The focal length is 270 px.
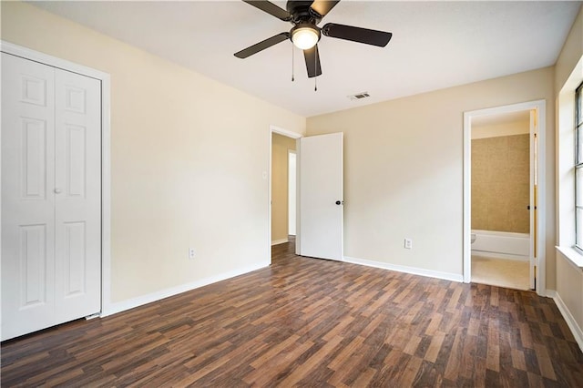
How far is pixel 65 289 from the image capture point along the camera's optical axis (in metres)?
2.28

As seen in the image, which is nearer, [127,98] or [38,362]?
[38,362]

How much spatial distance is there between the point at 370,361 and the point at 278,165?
15.7 feet

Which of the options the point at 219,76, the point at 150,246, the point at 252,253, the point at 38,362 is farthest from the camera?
the point at 252,253

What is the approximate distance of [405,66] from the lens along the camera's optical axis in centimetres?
297

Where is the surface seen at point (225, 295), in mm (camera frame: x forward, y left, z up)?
(3010, 739, -1137)

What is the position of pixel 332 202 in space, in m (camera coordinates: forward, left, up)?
(4.56, -0.70, -0.15)

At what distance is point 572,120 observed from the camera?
268 centimetres

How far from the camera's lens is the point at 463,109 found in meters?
3.51

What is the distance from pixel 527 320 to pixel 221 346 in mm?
2700

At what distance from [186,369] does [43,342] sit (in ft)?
4.10

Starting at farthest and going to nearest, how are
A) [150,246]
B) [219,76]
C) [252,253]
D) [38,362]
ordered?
[252,253] > [219,76] > [150,246] > [38,362]

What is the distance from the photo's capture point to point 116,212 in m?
2.55

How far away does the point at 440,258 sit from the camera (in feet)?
12.0

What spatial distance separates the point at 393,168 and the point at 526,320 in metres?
2.31

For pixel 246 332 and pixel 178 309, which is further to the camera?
pixel 178 309

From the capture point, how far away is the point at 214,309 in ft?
8.70

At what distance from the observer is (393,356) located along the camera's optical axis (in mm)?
1894

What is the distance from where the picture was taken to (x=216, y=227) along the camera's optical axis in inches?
137

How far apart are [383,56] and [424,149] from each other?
1592mm

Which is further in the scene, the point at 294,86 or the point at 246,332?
the point at 294,86

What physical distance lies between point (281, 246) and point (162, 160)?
11.4 feet

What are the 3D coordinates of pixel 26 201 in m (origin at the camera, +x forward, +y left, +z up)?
(2.09, 2.06, -0.06)
